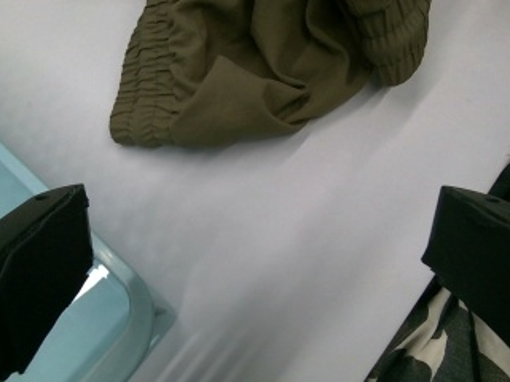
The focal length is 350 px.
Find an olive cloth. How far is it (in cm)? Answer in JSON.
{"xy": [297, 70], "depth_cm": 20.7}
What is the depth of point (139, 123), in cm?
20.6
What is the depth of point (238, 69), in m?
0.190
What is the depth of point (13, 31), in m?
0.267
